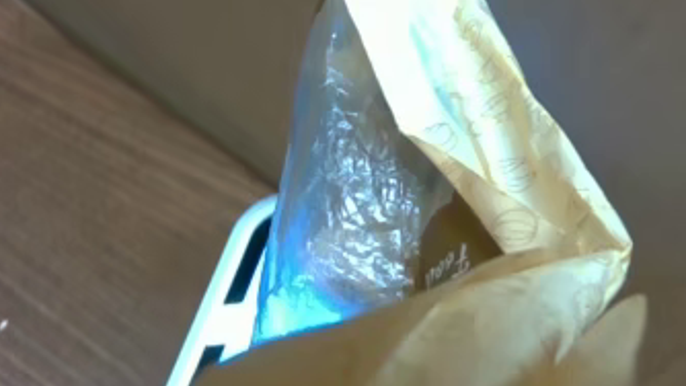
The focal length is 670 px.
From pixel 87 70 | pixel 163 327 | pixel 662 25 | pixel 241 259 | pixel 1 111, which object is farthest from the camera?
pixel 87 70

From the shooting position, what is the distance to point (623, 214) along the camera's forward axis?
0.772 feet

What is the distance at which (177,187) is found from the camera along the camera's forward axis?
354mm

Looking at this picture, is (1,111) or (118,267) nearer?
(118,267)

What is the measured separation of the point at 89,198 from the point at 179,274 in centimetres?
6.1

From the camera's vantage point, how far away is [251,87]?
0.33 meters

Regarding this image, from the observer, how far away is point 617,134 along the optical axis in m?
0.22

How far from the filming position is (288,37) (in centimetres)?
29.1

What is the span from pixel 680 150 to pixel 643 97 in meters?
0.02

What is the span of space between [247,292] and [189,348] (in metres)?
0.03

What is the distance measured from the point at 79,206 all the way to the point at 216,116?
0.270 feet

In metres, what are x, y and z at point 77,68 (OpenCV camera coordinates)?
(-0.147, -0.069, 0.387)

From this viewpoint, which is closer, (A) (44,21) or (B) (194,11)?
(B) (194,11)

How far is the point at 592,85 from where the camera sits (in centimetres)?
21.3

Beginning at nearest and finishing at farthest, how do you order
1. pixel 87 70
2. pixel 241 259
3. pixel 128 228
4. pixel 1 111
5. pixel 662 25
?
pixel 662 25, pixel 241 259, pixel 128 228, pixel 1 111, pixel 87 70

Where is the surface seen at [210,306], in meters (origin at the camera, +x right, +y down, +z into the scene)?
(-0.046, 0.040, 0.238)

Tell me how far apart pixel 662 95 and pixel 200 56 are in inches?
8.81

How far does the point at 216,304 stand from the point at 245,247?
2.3 centimetres

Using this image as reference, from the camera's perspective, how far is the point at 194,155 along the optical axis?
0.37 metres

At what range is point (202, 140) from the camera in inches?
14.74

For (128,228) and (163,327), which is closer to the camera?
(163,327)

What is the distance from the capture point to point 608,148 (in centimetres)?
22.3

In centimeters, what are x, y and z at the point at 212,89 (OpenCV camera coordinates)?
(-6.6, -5.3, 35.1)
